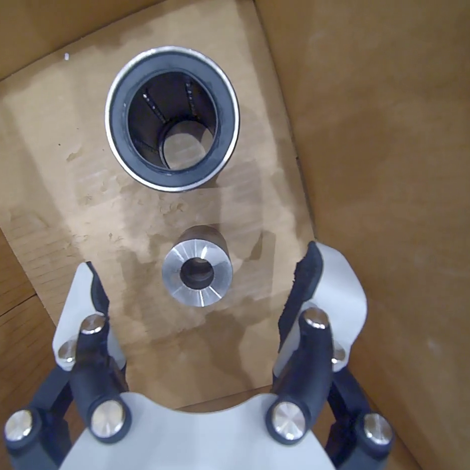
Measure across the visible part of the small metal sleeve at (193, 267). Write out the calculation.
Physical span ≈ 3.7 cm
Endpoints: (162, 277), (229, 258)
Apparent span = √((229 - 162)² + (277 - 258)²) = 70 px
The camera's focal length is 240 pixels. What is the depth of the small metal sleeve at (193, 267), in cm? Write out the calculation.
Distance = focal length × physical span / apparent span = 240 × 3.7 / 70 = 12.7 cm
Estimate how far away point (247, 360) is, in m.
0.20
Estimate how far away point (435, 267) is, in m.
0.07
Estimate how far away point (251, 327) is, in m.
0.19
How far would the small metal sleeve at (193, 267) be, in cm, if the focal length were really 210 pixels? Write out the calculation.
Distance = focal length × physical span / apparent span = 210 × 3.7 / 70 = 11.1 cm
